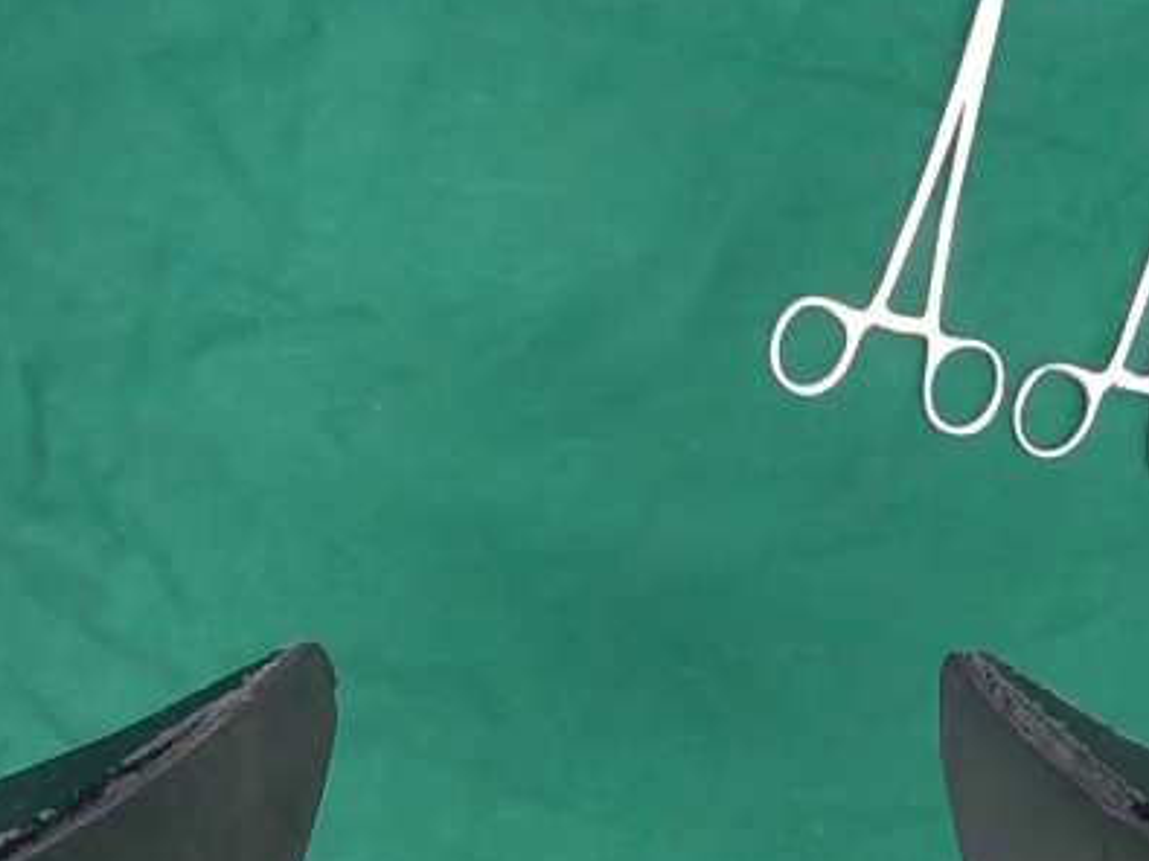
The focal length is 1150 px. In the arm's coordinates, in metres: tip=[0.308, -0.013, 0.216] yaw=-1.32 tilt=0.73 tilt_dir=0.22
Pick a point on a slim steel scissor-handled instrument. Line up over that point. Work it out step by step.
Slim steel scissor-handled instrument: at (952, 146)
Spot straight below the gripper: (650, 497)
Offset right in the image ~ 0.087 m
Offset up in the image ~ 0.102 m
Image right, in the arm's axes = (cos(yaw), sin(yaw)) = (cos(-1.32), sin(-1.32)) = (0.248, -0.969)
Image up, in the arm's axes = (-sin(yaw), cos(yaw)) = (0.969, 0.248)
Move = offset right * image right + offset up * image up = 0.087 * (0.248, -0.969) + 0.102 * (0.969, 0.248) = (0.120, -0.059) m
New position = tip + move = (0.308, -0.013) + (0.120, -0.059) = (0.428, -0.072) m
Length of the move = sqrt(0.120**2 + (-0.059)**2) = 0.134 m
Lined up to begin with (within 0.02 m)? 0.134 >= 0.02, so no
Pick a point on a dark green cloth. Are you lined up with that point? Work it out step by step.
Dark green cloth: at (286, 237)
Spot straight below the gripper: (650, 497)
Offset right in the image ~ -0.105 m
Offset up in the image ~ 0.075 m
Image right, in the arm's axes = (cos(yaw), sin(yaw)) = (cos(-1.32), sin(-1.32)) = (0.248, -0.969)
Image up, in the arm's axes = (-sin(yaw), cos(yaw)) = (0.969, 0.248)
Move = offset right * image right + offset up * image up = -0.105 * (0.248, -0.969) + 0.075 * (0.969, 0.248) = (0.047, 0.120) m
New position = tip + move = (0.308, -0.013) + (0.047, 0.120) = (0.355, 0.107) m
Length of the move = sqrt(0.047**2 + 0.120**2) = 0.129 m
Lined up (within 0.02 m)? 0.129 >= 0.02, so no
